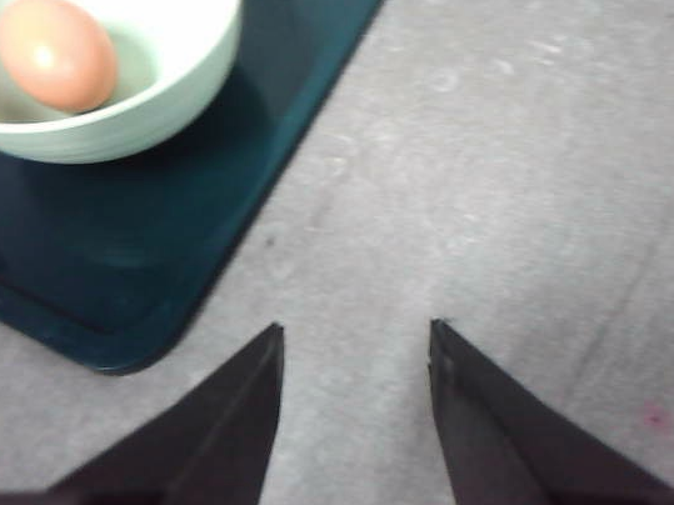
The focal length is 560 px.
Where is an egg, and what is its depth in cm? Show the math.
Position in the image: (56, 53)
Opposite edges: (21, 89), (92, 18)
Apparent span = √((92 - 21)² + (89 - 18)²) = 100 px
True span ≈ 4.0 cm
Distance from the camera = focal length · true span / apparent span = 560 · 4.0 / 100 = 22.4 cm
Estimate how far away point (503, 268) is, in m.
0.230
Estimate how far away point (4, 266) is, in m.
0.227
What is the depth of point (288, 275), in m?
0.229
